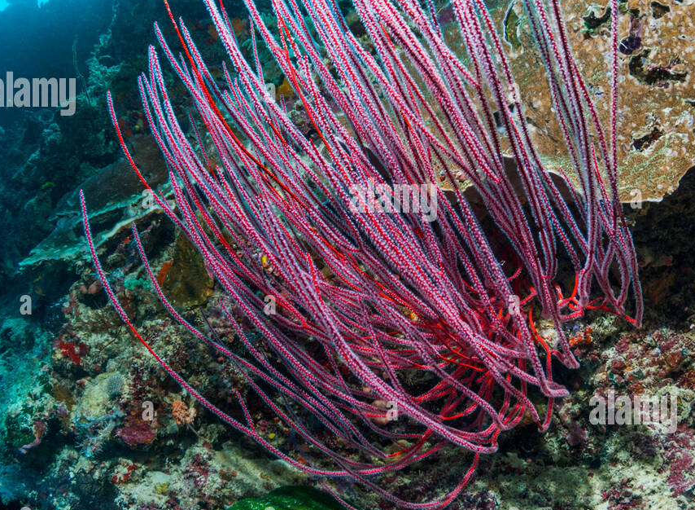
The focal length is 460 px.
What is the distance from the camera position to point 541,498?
2.33m

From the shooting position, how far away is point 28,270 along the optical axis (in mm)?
6835

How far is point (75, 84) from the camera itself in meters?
8.76

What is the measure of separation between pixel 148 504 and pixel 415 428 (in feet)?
6.91

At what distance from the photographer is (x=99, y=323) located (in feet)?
14.2

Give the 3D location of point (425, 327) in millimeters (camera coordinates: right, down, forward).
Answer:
(394, 350, 2224)

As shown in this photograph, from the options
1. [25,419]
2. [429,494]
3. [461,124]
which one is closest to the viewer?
[461,124]

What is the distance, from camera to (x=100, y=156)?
6.87 meters

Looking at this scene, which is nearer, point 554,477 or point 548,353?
point 548,353

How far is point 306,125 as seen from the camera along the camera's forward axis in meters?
3.47

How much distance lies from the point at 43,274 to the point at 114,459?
2.86 metres

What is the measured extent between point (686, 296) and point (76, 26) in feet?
44.8

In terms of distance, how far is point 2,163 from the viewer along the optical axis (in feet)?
32.2

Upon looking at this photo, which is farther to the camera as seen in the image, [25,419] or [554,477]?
[25,419]

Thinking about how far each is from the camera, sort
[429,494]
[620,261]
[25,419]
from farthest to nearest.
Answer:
[25,419] → [429,494] → [620,261]

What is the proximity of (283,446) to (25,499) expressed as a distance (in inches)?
123

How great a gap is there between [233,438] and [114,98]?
5.22m

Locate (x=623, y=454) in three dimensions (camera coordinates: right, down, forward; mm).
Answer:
(1424, 1017, 2241)

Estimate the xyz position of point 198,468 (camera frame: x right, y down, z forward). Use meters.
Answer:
(-1.01, 1.48, 3.38)

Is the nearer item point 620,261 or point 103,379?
point 620,261

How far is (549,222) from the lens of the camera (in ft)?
5.87

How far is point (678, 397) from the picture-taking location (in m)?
2.16

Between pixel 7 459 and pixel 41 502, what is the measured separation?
105 centimetres
